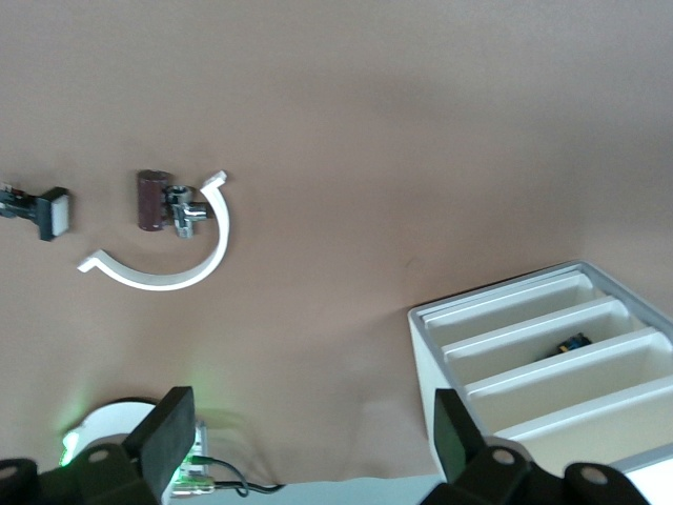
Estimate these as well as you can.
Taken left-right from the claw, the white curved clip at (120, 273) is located 24.6 centimetres left.
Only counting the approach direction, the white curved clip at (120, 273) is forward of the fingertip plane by 31.0 centimetres.
